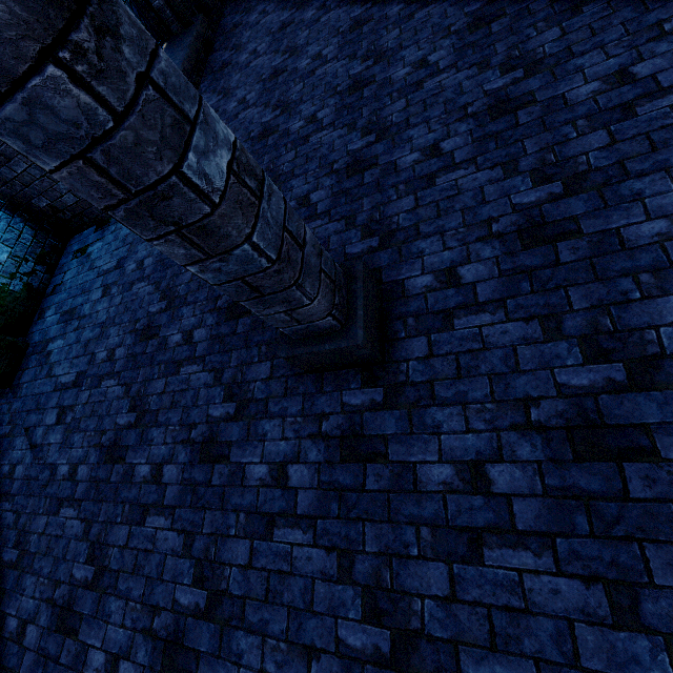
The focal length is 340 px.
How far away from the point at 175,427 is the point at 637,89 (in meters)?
5.03

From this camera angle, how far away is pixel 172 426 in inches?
139

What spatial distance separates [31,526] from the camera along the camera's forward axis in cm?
399

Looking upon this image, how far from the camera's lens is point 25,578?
12.1 ft

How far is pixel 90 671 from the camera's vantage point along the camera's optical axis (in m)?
2.86

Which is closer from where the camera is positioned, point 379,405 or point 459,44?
point 379,405

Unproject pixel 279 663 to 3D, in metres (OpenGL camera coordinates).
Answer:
(-0.38, -2.16, -2.23)

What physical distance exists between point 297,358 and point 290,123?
12.8 feet

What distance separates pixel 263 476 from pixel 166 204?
225 centimetres

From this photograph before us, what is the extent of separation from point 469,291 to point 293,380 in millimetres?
1663

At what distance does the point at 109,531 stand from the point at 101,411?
4.87 ft

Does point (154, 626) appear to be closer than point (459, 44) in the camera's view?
Yes

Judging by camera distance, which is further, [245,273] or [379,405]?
[379,405]

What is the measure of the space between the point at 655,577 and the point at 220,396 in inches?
129

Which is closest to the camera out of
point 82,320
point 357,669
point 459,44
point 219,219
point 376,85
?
point 219,219

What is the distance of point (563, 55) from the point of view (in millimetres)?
3074

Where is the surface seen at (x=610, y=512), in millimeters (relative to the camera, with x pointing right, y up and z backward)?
(1452, -933, -1783)

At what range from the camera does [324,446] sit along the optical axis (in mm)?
2672

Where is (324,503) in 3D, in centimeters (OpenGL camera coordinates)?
(-9, -124, -250)

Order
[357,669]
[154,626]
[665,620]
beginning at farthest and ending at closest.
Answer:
[154,626] → [357,669] → [665,620]

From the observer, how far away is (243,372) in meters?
3.38

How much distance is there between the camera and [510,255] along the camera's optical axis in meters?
2.58

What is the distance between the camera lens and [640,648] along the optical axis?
156 centimetres
